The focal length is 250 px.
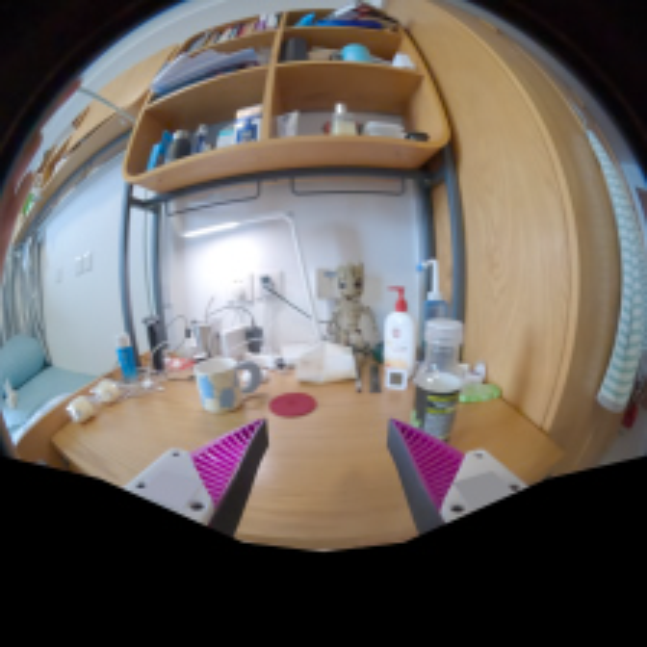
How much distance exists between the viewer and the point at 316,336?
743mm

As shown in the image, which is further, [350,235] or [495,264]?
[350,235]

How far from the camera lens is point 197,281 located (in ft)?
2.31

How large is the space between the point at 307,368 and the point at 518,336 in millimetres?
473

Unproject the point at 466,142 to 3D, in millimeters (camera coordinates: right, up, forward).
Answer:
(340, 430, 410)

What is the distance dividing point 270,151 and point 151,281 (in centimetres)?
53.5

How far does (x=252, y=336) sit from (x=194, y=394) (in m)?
0.25

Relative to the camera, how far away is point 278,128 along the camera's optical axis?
0.53 meters

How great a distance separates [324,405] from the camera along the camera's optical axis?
1.600 ft

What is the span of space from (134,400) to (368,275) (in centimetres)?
72.5

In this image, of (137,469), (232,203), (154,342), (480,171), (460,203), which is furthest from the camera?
(232,203)

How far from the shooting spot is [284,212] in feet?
2.20

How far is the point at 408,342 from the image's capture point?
0.54m

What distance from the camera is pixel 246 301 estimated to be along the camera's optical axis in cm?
71.0

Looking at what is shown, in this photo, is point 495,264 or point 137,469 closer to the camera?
point 137,469

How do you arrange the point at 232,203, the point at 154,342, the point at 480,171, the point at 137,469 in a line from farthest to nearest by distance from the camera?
the point at 232,203 → the point at 154,342 → the point at 480,171 → the point at 137,469

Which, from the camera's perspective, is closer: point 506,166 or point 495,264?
point 506,166

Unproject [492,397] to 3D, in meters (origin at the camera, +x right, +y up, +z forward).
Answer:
(0.351, -0.157, 0.425)

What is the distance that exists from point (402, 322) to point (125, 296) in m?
0.74

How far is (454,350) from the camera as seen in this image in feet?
1.03

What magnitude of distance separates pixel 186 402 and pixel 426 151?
814mm

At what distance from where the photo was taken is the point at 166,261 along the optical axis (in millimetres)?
689

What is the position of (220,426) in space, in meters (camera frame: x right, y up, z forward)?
(-0.193, -0.193, 0.411)
